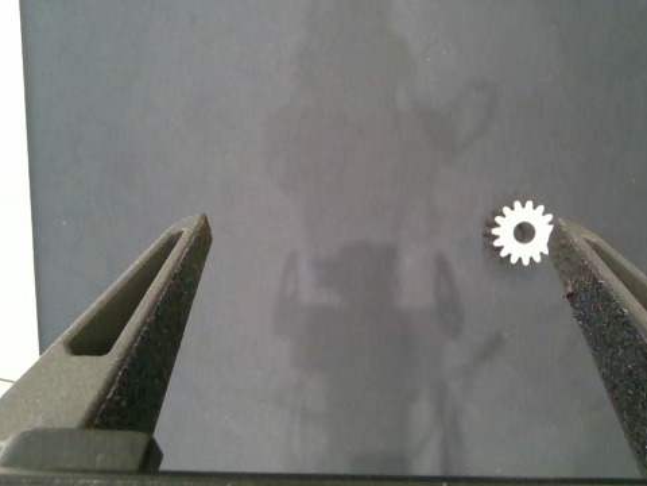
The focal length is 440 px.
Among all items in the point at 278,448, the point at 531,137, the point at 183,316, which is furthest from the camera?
the point at 278,448

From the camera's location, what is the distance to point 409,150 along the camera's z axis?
314 mm

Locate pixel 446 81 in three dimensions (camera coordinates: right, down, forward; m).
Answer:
(0.089, -0.116, 0.311)

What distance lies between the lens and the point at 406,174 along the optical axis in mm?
315

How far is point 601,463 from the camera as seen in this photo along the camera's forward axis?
0.303 metres

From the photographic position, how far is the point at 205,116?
32.8 centimetres

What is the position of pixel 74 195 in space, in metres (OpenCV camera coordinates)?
(-0.188, -0.036, 0.338)

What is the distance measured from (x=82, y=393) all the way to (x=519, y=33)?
34.2 cm

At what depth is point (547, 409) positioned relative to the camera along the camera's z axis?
0.307 m

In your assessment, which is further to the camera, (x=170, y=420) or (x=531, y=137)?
(x=170, y=420)

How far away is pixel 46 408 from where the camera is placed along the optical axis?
6.8cm

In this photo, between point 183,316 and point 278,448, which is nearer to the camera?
point 183,316

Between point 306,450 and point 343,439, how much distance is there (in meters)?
0.028

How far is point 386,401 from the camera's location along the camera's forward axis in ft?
1.045

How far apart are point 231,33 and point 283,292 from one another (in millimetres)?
195

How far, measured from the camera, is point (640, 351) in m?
0.082

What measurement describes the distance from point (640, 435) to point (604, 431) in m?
0.279

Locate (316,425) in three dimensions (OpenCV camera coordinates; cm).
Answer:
(-0.5, 13.5, 32.4)

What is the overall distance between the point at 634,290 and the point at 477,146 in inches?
9.16

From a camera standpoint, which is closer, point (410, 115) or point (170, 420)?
point (410, 115)

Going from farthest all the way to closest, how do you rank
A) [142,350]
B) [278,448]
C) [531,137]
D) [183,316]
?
[278,448] > [531,137] > [183,316] > [142,350]

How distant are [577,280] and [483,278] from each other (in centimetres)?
21.1

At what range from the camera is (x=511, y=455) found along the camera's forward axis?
12.19 inches
